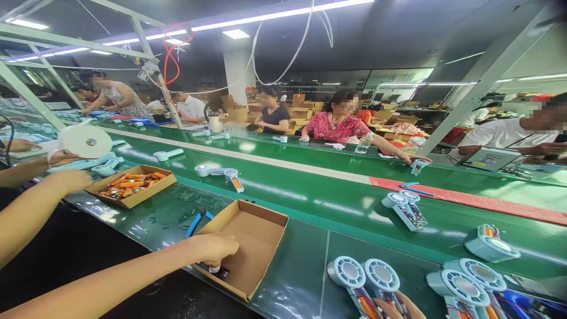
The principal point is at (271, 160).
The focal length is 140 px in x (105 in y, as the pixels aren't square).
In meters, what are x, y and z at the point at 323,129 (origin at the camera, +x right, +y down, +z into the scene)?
(0.437, -0.342, 1.165)

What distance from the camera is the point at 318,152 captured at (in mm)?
1318

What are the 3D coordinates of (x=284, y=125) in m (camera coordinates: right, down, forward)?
(0.128, -0.455, 1.370)

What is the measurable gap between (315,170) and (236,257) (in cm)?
55.8

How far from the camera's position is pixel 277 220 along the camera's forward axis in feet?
1.33

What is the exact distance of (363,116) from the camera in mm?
2747

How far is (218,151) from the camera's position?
897mm

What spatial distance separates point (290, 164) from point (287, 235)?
0.45 metres

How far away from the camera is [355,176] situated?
0.70 metres

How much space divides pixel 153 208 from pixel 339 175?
2.649 feet

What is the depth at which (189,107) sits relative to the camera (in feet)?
5.52

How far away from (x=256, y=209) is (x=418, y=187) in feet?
2.44

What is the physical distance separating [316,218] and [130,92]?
9.845 feet

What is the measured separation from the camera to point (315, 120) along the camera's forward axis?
3.928ft

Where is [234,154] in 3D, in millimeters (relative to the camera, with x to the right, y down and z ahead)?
(-233, -47, 871)

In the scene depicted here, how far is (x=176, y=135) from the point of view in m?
1.58

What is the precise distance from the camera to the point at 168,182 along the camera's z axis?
1.882 ft
